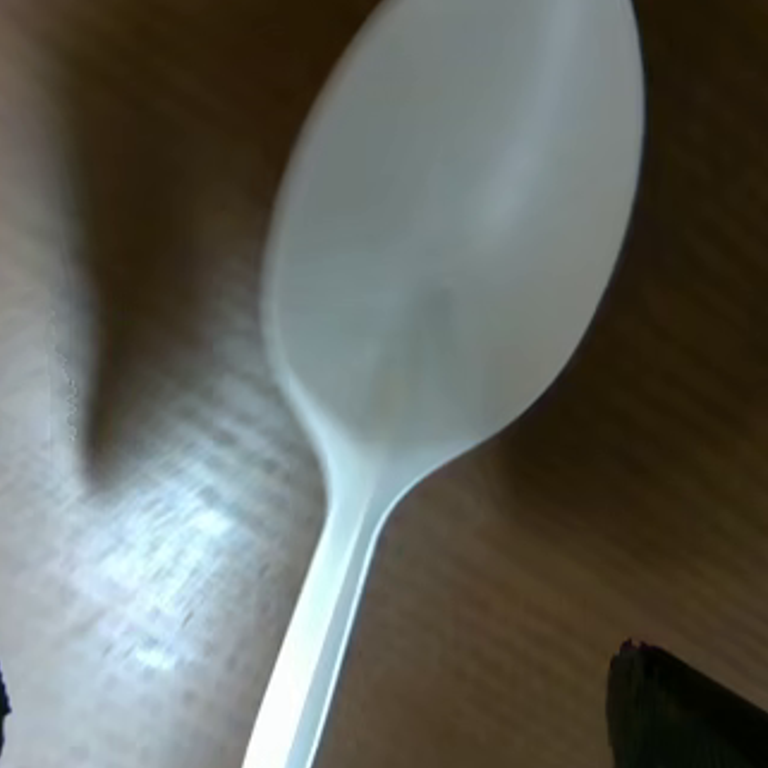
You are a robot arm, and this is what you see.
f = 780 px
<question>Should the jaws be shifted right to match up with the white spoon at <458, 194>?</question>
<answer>Yep</answer>
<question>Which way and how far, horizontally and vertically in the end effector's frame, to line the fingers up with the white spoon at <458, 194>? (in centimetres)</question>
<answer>Right by 2.1 centimetres / up by 5.4 centimetres.</answer>
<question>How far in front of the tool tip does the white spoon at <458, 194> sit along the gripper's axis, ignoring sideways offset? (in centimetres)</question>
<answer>About 2.7 centimetres.</answer>
